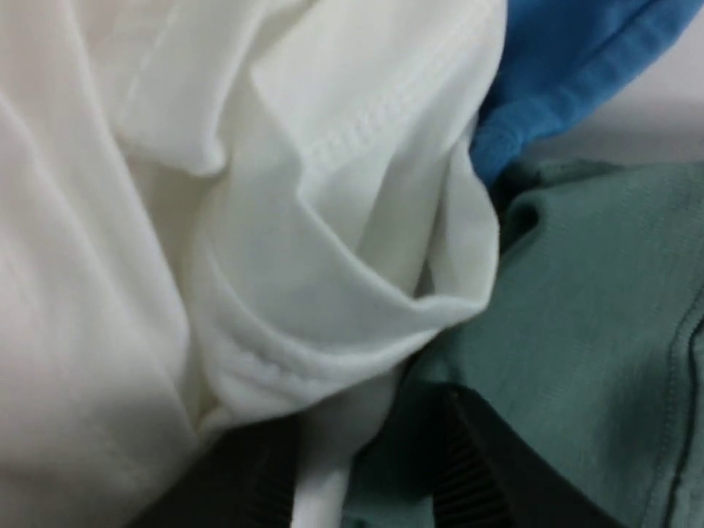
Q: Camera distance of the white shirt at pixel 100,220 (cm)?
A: Around 9.4 cm
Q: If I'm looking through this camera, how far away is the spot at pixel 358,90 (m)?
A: Around 0.101 m
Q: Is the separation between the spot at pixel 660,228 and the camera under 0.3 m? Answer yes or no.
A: Yes
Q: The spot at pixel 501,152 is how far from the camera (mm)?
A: Around 117 mm
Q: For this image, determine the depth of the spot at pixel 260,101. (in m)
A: Around 0.095 m
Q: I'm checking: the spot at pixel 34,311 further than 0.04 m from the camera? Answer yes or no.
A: Yes
